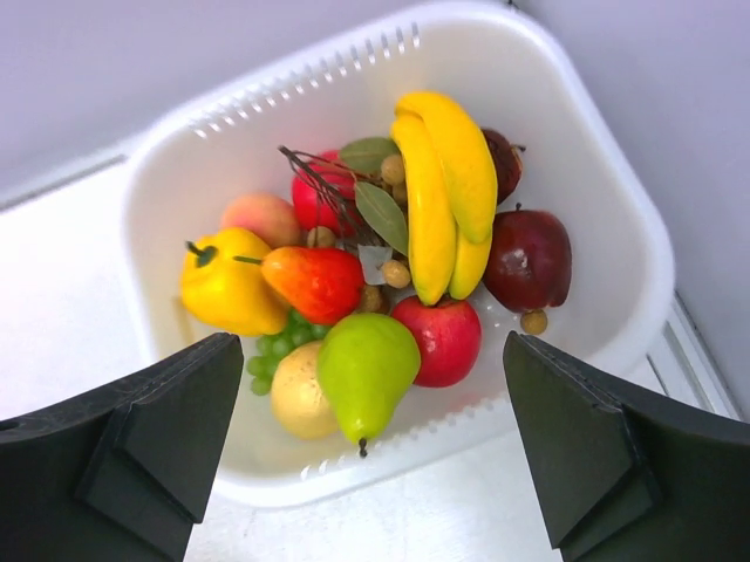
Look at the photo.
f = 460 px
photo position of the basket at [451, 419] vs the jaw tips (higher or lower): lower
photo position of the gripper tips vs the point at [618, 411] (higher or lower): higher
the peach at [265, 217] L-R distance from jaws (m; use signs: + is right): -0.09
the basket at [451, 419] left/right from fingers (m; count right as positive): +0.05
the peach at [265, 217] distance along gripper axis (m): 0.21
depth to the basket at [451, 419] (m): 0.27
